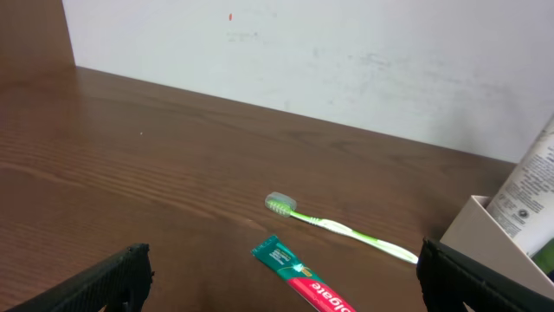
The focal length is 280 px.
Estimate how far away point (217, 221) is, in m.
0.33
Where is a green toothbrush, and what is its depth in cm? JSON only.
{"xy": [280, 203], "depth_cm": 35.4}
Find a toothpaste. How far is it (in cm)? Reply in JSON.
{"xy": [272, 252], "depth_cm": 29.0}
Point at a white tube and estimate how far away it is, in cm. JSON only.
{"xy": [520, 208], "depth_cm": 24.3}
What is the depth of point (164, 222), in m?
0.31
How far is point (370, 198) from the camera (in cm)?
41.1
